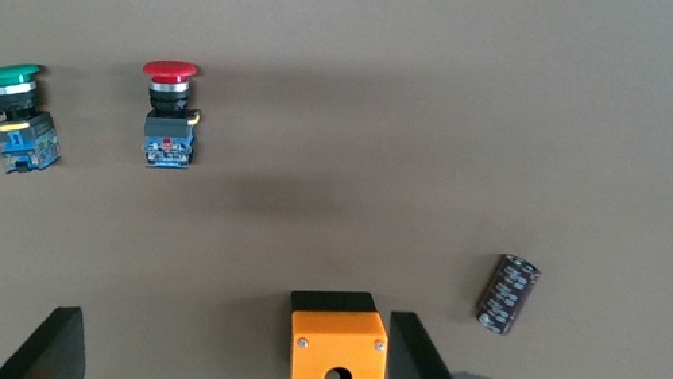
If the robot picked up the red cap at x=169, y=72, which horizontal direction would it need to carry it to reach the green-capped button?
left
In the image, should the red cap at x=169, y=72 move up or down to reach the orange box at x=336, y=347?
down
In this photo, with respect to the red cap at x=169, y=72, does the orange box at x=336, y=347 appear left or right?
right
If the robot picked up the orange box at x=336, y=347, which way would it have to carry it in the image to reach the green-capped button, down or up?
up
